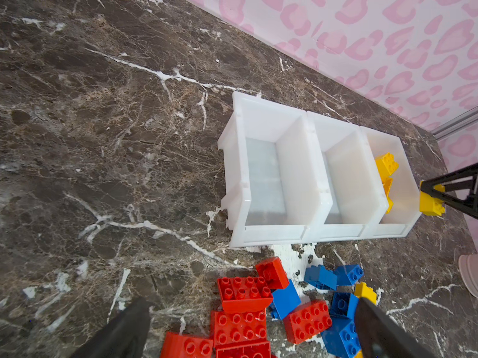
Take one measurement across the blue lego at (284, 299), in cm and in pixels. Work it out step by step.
Actual size ≈ 4.0 cm
Edge pixels: (271, 309), (296, 291)
Size in pixels = sqrt((296 - 271)^2 + (309 - 291)^2) = 31 px
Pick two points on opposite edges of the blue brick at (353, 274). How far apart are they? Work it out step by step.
Actual size ≈ 3.9 cm
Edge pixels: (337, 276), (363, 274)
Size in pixels = sqrt((363 - 337)^2 + (276 - 274)^2) = 26 px
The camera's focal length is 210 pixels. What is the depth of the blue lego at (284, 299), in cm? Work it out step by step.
Depth = focal length * actual size / size in pixels = 210 * 4.0 / 31 = 27.1 cm
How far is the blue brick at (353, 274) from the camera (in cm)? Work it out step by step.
Depth = focal length * actual size / size in pixels = 210 * 3.9 / 26 = 31.5 cm
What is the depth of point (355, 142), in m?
0.365
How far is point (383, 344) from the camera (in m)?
0.076
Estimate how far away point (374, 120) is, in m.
0.583
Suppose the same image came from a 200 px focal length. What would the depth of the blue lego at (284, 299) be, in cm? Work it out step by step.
Depth = focal length * actual size / size in pixels = 200 * 4.0 / 31 = 25.8 cm
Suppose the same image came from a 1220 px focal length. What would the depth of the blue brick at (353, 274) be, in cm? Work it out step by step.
Depth = focal length * actual size / size in pixels = 1220 * 3.9 / 26 = 183.0 cm
